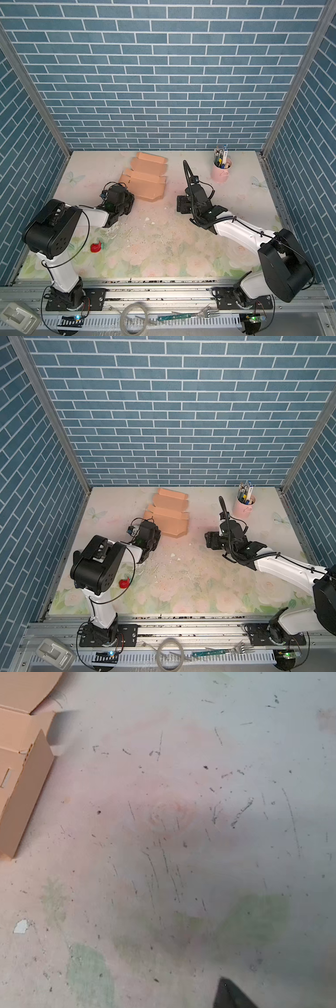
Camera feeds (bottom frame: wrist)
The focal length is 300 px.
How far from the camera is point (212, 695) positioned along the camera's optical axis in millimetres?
288

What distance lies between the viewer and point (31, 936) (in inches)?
8.43

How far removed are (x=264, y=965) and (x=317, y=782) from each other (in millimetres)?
133

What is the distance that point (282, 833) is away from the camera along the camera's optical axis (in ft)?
0.80

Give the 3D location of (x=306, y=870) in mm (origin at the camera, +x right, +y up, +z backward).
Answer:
(90, -19, -234)

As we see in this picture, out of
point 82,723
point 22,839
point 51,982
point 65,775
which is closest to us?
point 51,982

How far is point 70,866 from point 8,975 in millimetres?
89

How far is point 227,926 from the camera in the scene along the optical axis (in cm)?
22.0

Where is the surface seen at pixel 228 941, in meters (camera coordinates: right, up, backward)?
(0.037, -0.063, -0.217)

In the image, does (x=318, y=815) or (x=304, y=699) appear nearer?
(x=318, y=815)

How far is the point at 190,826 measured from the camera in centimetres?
24.4

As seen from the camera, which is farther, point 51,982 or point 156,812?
point 156,812

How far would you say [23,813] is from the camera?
230 mm

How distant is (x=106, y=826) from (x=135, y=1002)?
12.2cm

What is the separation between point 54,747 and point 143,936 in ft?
0.60

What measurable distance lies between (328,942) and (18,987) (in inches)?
8.24

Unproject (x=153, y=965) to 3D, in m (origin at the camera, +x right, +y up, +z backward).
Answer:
(-0.012, -0.080, -0.211)

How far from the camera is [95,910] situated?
0.22 metres

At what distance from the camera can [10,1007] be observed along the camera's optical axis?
0.648 feet

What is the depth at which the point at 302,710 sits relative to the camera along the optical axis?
0.28 m

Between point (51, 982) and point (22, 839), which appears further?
point (22, 839)

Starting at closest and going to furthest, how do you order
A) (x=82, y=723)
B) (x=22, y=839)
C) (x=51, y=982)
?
(x=51, y=982) < (x=22, y=839) < (x=82, y=723)

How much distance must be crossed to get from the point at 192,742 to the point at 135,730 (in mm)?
54
